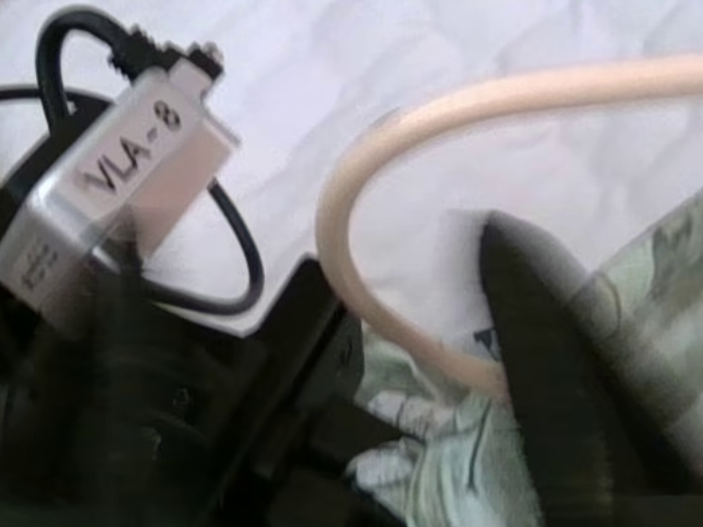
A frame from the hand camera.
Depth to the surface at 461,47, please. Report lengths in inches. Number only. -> 22.4
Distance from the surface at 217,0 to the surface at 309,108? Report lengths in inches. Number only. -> 5.6
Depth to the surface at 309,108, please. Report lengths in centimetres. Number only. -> 60.5
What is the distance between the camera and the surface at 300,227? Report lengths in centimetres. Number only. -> 57.6
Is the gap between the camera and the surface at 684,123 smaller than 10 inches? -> No.
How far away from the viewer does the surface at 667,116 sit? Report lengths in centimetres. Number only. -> 49.8
